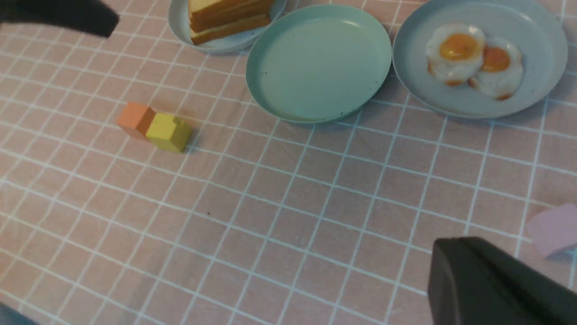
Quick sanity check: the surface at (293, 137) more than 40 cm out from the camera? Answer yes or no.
yes
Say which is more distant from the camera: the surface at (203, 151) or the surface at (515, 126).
surface at (203, 151)
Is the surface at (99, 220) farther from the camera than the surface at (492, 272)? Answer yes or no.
yes
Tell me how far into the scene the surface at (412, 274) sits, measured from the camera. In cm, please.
39.9
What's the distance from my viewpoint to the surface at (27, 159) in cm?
57.2
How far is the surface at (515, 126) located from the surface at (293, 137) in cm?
24.5
